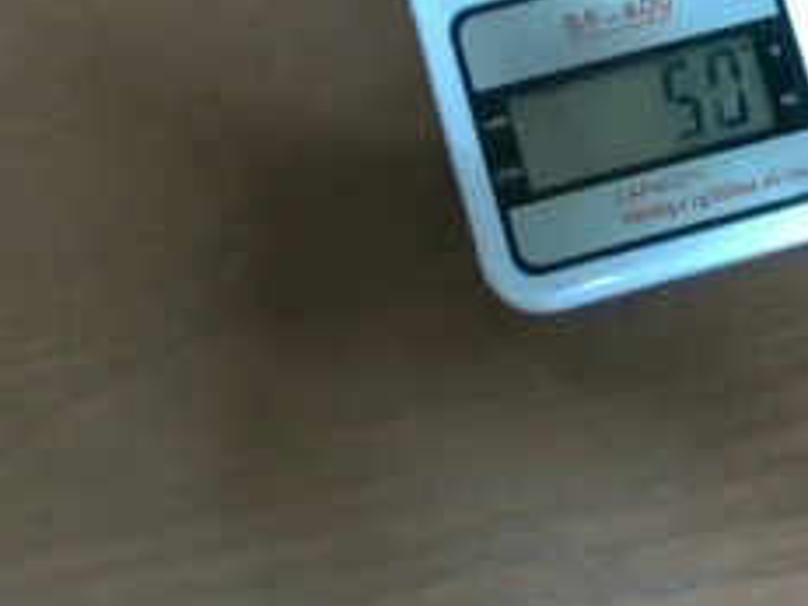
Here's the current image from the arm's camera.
the grey display real-world length ... 5.1 cm.
grip width for the grey display ... 2.0 cm.
